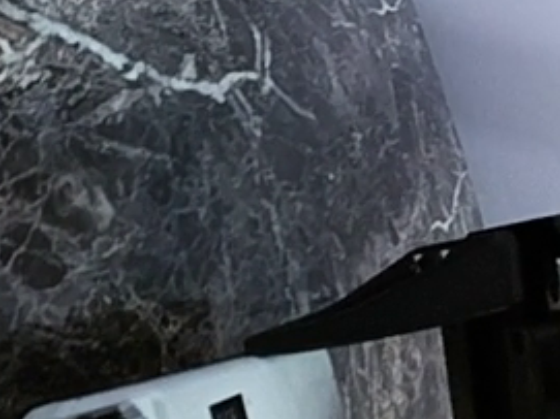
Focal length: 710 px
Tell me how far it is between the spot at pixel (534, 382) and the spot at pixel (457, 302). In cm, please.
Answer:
3
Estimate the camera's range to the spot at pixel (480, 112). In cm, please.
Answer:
69
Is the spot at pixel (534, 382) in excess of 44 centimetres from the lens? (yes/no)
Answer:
no
